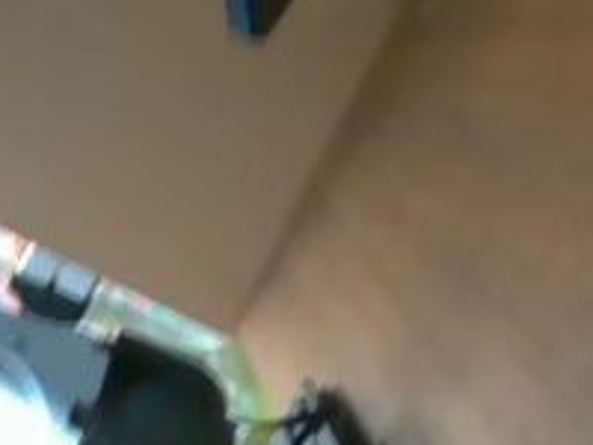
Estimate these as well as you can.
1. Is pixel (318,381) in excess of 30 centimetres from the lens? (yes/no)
yes
